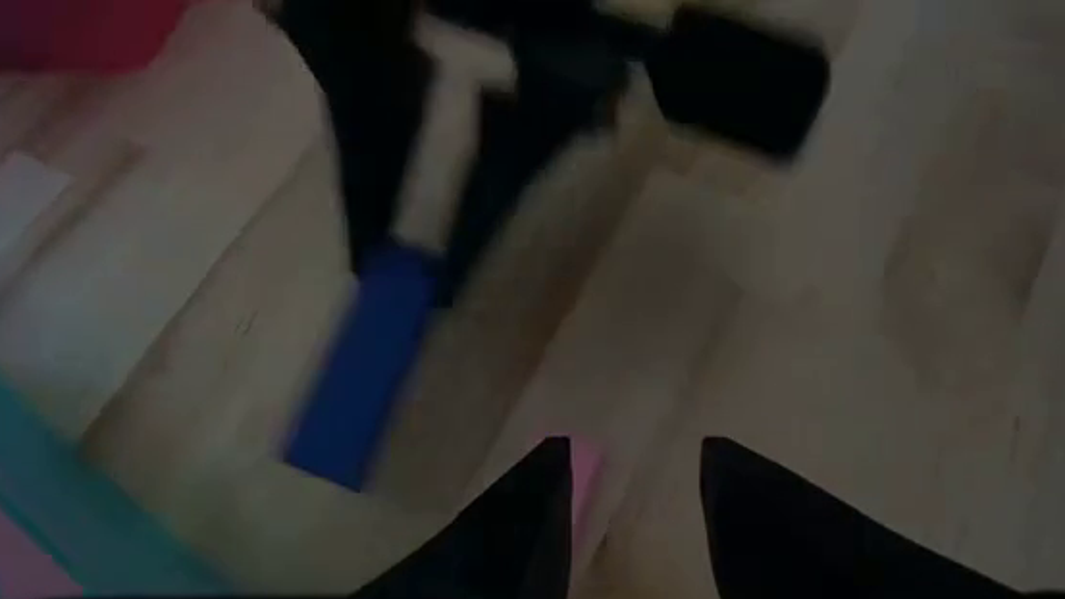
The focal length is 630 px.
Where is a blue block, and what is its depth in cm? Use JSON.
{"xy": [341, 424], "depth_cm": 17.5}
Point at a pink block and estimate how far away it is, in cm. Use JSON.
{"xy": [29, 578], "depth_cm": 18.0}
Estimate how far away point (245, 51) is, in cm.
29.0
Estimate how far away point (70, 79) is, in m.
0.295
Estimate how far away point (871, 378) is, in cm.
20.0
